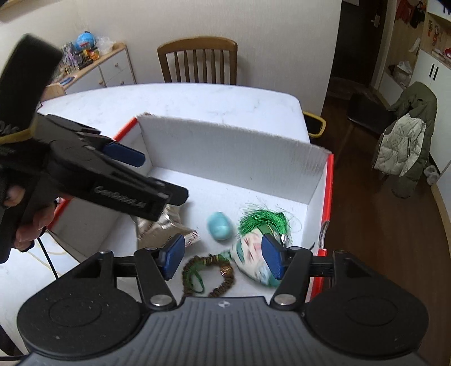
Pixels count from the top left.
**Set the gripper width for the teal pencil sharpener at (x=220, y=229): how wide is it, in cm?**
3.1 cm

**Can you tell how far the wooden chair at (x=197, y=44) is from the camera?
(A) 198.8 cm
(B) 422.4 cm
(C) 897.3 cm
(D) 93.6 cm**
(D) 93.6 cm

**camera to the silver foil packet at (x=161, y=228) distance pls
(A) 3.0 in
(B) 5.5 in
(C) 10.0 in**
(C) 10.0 in

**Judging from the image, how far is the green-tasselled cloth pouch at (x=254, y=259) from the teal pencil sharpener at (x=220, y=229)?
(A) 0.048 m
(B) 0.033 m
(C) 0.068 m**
(C) 0.068 m

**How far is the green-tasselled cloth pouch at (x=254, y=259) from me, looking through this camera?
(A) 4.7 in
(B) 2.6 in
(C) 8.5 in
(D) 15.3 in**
(C) 8.5 in

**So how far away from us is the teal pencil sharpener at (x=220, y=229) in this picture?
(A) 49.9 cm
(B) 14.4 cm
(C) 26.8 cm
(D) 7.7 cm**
(C) 26.8 cm

